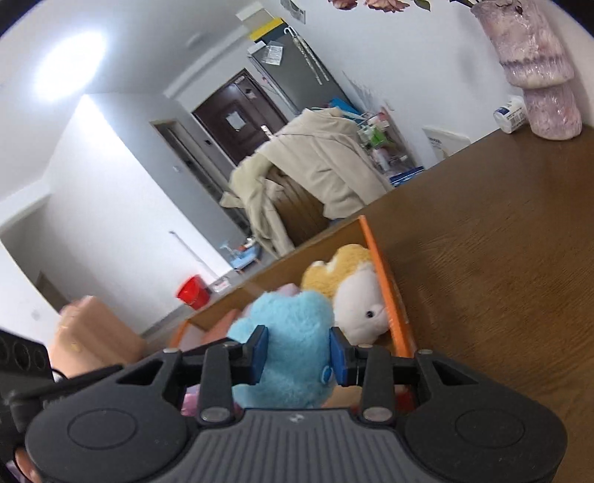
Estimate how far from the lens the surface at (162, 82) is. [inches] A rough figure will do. Approximately 120 inches.
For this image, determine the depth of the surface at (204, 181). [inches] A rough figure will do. 135 inches from the camera.
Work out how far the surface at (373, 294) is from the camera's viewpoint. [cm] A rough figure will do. 25 centimetres or so.
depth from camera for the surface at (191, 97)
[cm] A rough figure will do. The surface at (191, 97) sits about 368 centimetres away.
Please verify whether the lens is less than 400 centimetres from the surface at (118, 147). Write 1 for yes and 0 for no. 1
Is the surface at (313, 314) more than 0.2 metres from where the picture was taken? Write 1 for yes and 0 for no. 0
